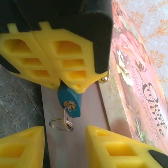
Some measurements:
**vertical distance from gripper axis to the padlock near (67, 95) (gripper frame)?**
19 mm up.

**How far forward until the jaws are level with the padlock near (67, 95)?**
11 mm.

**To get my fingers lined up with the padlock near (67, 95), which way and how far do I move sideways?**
1 mm to the right.

